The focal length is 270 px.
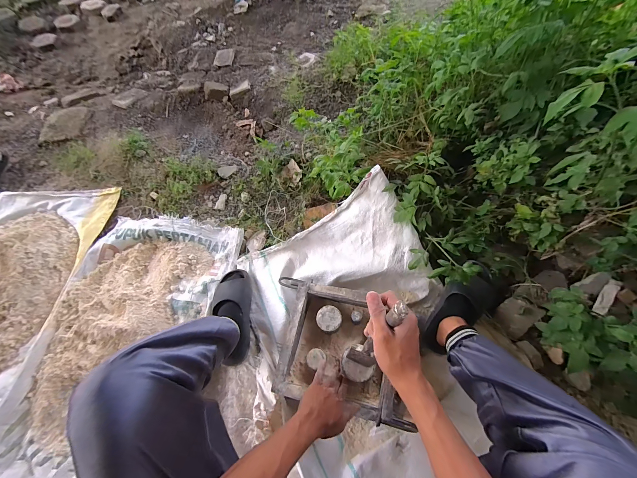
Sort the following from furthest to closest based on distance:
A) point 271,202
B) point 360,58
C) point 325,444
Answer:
point 360,58, point 271,202, point 325,444

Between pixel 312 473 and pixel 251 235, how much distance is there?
63.2 centimetres

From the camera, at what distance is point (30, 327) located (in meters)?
0.79

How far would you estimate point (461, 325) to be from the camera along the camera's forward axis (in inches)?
23.15

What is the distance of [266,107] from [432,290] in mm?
988

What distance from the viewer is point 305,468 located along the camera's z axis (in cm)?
55.5

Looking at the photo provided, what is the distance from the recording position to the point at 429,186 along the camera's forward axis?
61.8 cm

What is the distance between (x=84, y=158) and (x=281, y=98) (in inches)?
33.50

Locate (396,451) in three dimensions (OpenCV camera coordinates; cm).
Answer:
(17.1, 46.3, 59.5)

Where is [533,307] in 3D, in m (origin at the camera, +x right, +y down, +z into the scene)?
(0.510, 0.162, 0.646)

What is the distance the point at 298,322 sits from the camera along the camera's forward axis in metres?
0.63

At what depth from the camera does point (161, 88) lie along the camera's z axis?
132.9cm

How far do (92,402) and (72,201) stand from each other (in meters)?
1.05

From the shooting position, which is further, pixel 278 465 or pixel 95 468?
pixel 278 465

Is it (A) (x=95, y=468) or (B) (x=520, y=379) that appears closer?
(A) (x=95, y=468)

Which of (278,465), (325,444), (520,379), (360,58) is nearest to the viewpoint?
(278,465)

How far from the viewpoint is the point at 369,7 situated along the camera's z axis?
1460mm

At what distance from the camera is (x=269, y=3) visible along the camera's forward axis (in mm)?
1586

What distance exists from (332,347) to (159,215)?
29.04 inches

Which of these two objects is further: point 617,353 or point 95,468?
point 617,353

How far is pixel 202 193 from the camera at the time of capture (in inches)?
39.43

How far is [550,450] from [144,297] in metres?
0.90

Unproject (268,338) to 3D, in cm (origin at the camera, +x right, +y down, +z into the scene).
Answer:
(-13.2, 26.4, 72.3)
